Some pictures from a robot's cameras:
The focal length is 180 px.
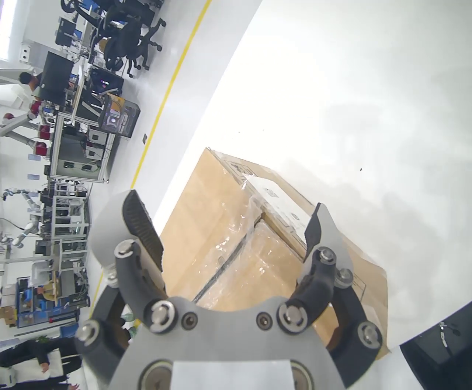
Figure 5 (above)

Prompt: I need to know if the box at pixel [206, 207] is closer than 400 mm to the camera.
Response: Yes

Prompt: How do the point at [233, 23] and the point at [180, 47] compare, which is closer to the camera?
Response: point at [233, 23]

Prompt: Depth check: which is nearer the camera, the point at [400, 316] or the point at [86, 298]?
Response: point at [400, 316]

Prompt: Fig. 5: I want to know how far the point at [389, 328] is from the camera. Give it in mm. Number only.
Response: 211

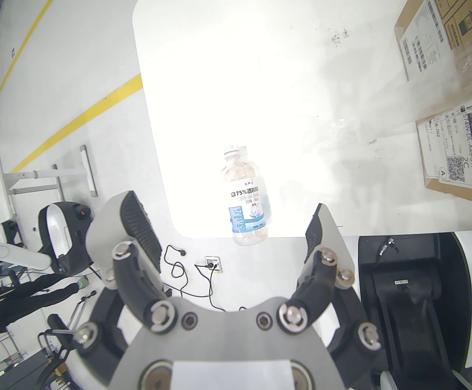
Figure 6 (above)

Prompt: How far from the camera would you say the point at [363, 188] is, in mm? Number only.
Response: 273

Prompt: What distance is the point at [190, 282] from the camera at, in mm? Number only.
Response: 1273

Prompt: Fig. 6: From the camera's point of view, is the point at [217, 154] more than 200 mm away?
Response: Yes

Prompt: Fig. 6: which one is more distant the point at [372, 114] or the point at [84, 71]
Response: point at [84, 71]

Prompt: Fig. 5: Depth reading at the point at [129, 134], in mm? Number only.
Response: 2612

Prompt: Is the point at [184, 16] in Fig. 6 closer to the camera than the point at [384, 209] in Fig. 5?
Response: No

